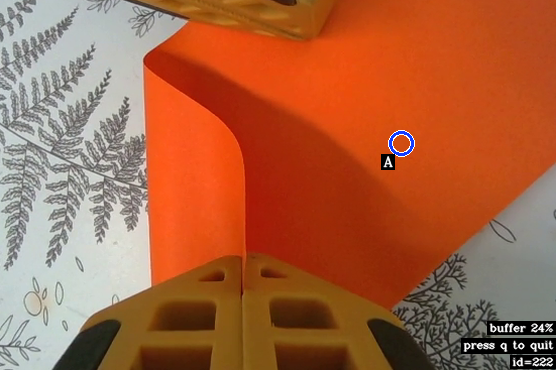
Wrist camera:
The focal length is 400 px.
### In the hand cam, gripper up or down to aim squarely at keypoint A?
up

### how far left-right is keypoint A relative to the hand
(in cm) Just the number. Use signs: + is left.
-4.0

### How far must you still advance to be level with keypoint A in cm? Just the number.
2.0

